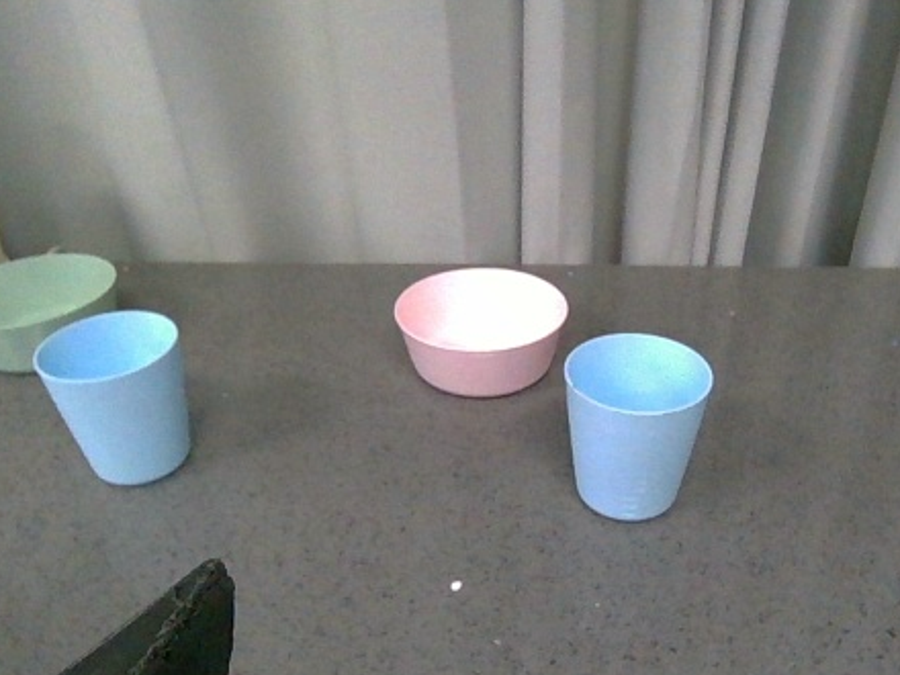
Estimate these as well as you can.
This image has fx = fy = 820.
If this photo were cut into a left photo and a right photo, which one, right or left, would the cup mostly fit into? right
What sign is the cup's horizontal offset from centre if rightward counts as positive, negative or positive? positive
